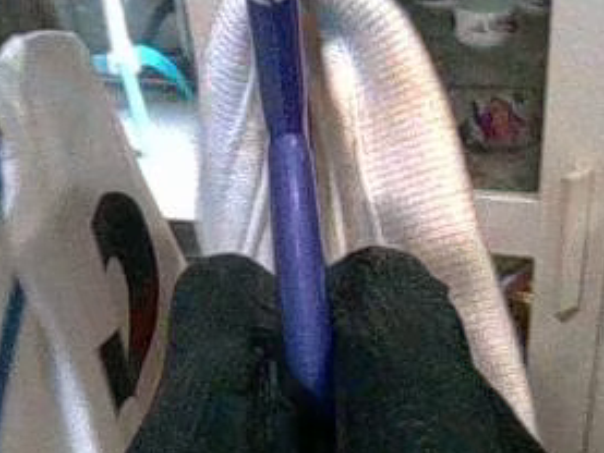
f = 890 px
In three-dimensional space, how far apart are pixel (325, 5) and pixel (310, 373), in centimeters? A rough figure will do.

9 centimeters.

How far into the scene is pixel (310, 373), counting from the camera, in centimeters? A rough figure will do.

8 centimeters.

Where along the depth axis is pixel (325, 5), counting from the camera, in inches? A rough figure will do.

6 inches.

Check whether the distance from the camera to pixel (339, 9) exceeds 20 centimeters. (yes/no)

No.

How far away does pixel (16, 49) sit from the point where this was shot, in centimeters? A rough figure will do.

27 centimeters.

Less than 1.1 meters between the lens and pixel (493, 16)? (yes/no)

Yes.

